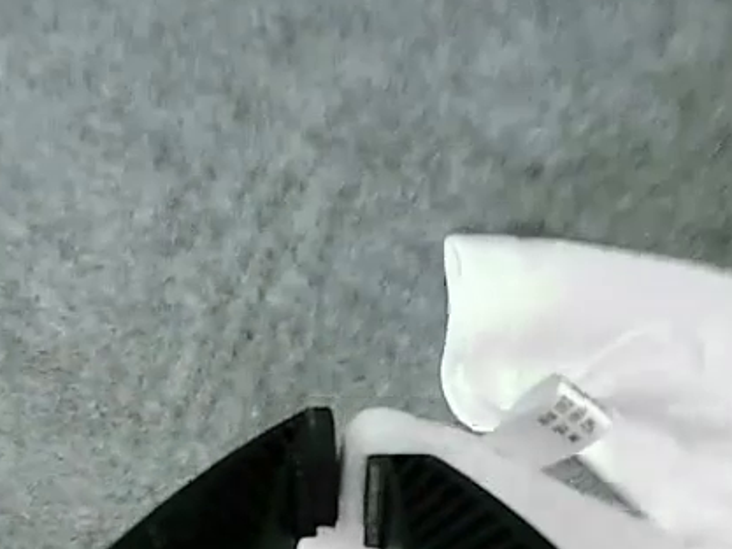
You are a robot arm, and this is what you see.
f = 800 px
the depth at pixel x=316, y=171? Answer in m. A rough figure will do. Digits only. 0.19
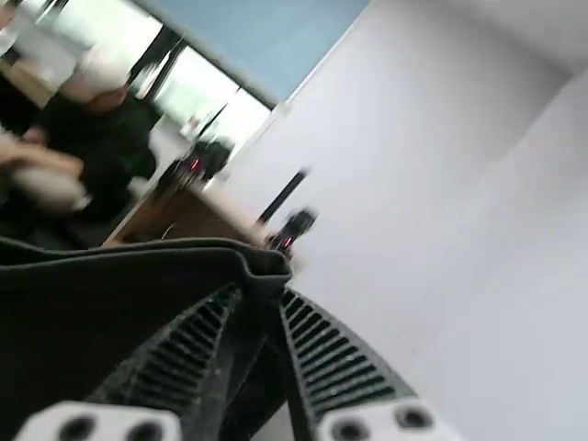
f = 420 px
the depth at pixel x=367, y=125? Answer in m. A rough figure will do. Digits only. 2.02
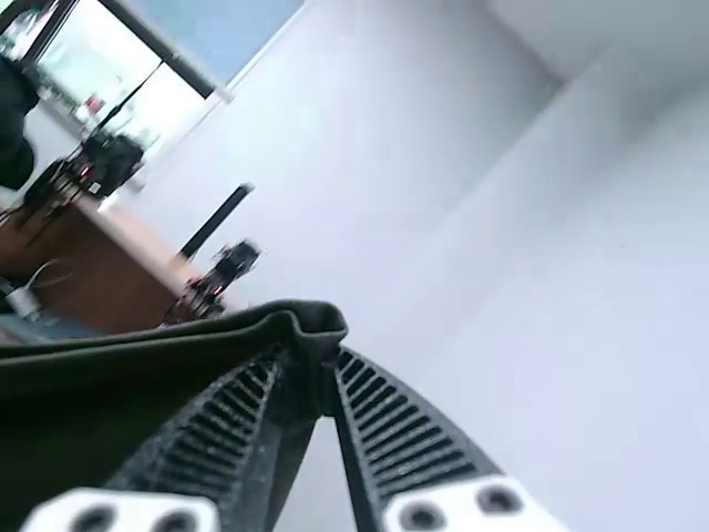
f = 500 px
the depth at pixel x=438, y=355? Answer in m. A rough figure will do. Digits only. 1.56
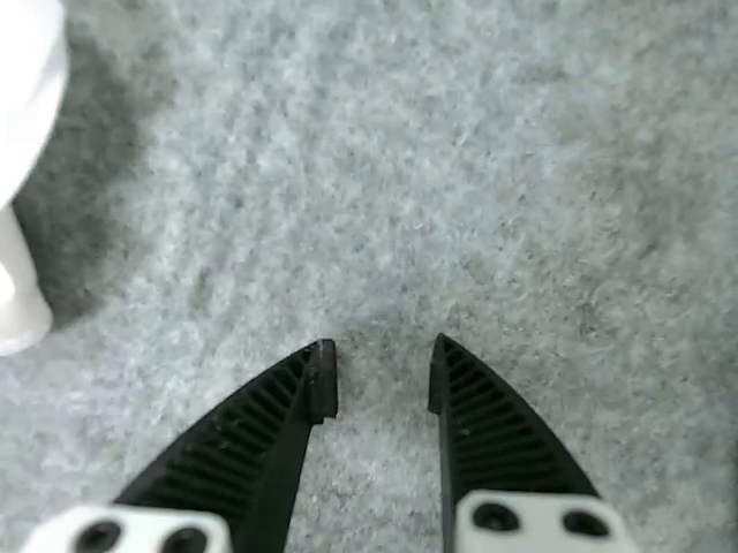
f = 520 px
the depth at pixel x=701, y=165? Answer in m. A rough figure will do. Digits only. 0.12
